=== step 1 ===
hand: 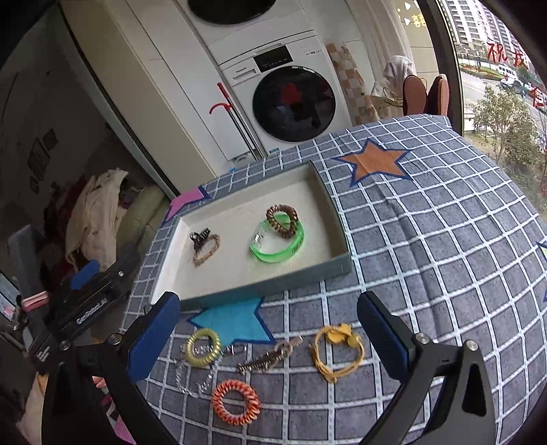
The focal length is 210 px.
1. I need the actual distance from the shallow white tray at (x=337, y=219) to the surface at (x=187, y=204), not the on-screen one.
41.3 cm
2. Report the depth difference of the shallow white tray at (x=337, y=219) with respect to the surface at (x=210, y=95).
-78.5 cm
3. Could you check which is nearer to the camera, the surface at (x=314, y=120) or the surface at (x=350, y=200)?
the surface at (x=350, y=200)
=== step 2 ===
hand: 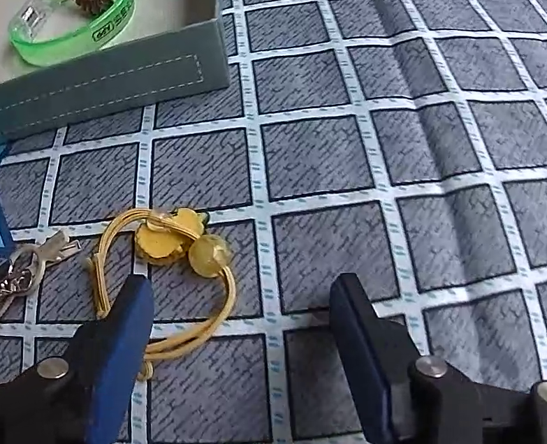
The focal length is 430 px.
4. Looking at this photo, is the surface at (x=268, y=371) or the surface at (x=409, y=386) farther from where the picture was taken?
the surface at (x=268, y=371)
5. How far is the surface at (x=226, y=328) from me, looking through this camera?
12.9 cm
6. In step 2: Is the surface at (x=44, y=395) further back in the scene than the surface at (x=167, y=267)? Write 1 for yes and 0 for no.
0
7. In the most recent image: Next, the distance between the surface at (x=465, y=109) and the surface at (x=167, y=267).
12.9 cm
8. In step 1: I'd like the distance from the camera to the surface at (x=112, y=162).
114.1 cm
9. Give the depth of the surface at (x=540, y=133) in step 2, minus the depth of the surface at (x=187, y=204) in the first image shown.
-37.1 cm
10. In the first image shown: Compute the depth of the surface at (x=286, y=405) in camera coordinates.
14.7 cm
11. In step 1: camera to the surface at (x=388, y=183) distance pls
27.3 cm
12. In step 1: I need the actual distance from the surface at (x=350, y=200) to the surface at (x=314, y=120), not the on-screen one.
105.6 cm
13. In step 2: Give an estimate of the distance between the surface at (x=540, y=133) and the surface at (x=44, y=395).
18.7 cm
